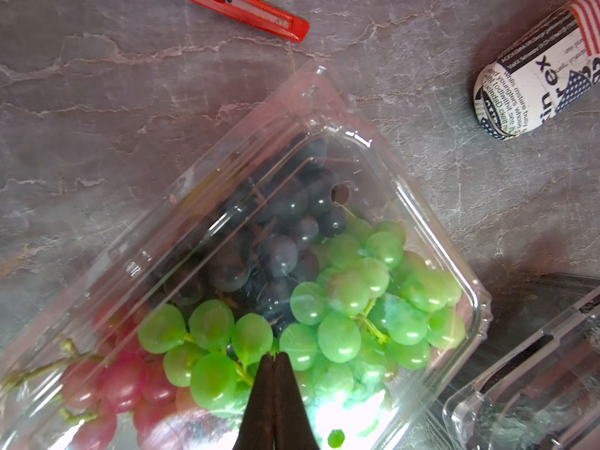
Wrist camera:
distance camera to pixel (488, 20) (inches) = 8.9
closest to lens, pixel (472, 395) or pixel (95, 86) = pixel (95, 86)
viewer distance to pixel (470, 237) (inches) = 9.4
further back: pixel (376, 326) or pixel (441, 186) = pixel (441, 186)
